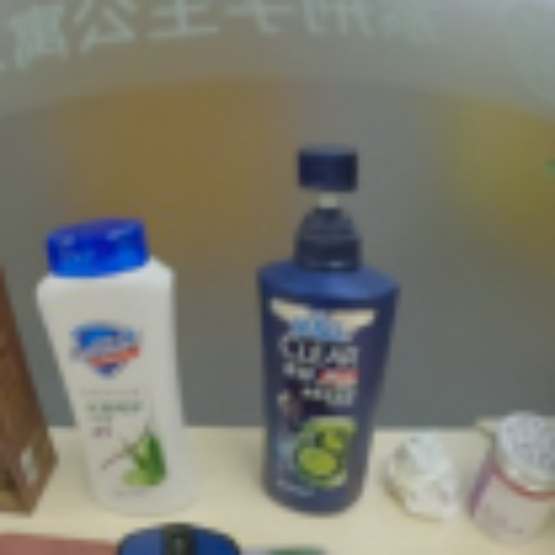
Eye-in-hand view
Weighing point (536,269) against point (82,381) for camera distance, the nearer is point (82,381).
Weighing point (205,322) against point (338,413) for camera distance, the nearer is point (338,413).
Weighing point (541,456) against point (552,381) for camera distance, the nearer is point (541,456).
Looking through the camera, point (18,109) is about 377 mm away.
In the real scene, point (338,413) and point (82,381) are separated by 153 mm, point to point.
